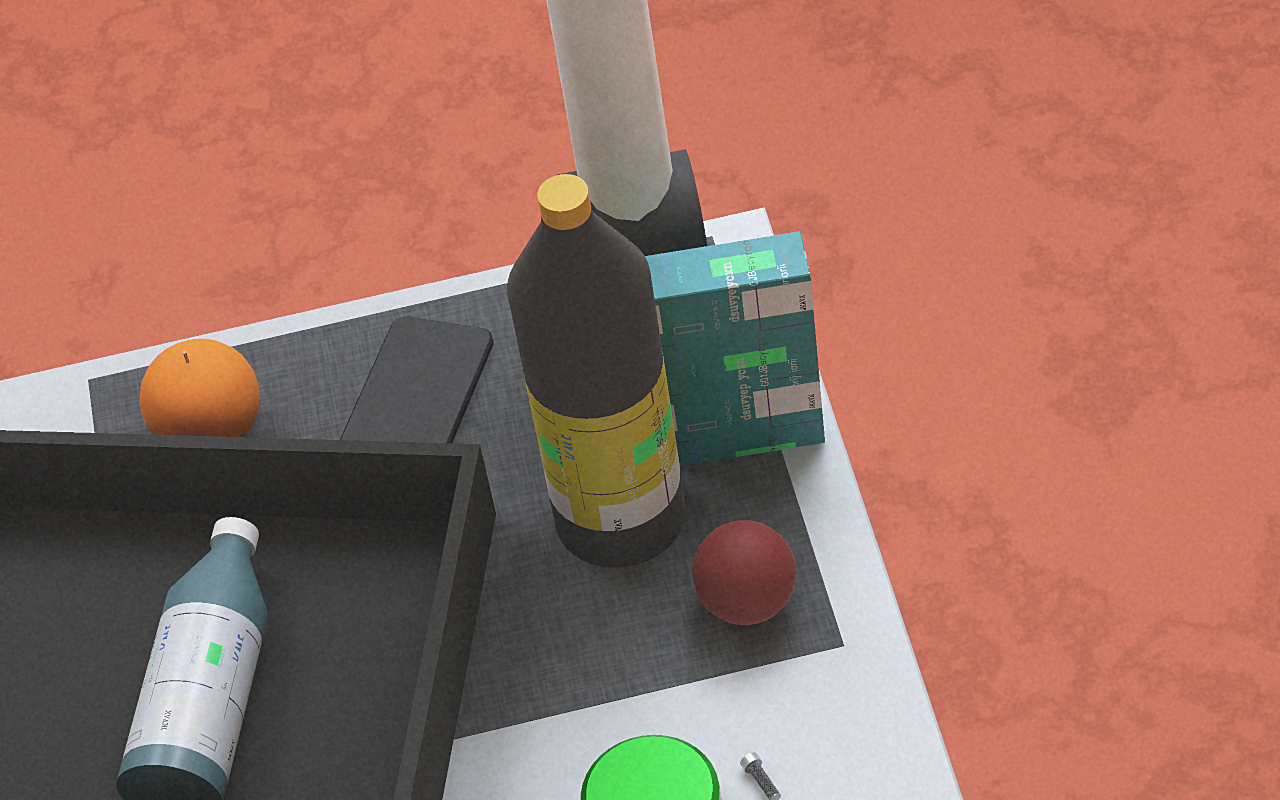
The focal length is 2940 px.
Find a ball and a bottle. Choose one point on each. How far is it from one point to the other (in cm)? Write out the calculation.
Ball: at (744, 572), depth ≈ 184.8 cm
Bottle: at (596, 382), depth ≈ 179.2 cm
Offset in the image plane ≈ 15.0 cm
Depth offset = 184.8 − 179.2 = 5.6 cm
Straight-line distance = √(offset in the image plane² + depth offset²) = √(15.0² + 5.6²) = 16.0 cm
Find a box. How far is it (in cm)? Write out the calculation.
Pixel: (739, 347)
Opposite edges: (664, 360), (815, 336)
Size in the image = √((815 − 664)² + (360 − 336)²) = 153 px
Real size ≈ 9.9 cm
Depth = focal length × real size ÷ size in the image = 2940 × 9.9 ÷ 153 = 190.2 cm
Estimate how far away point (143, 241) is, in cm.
316.5
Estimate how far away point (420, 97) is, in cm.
326.3
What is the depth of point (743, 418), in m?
1.96
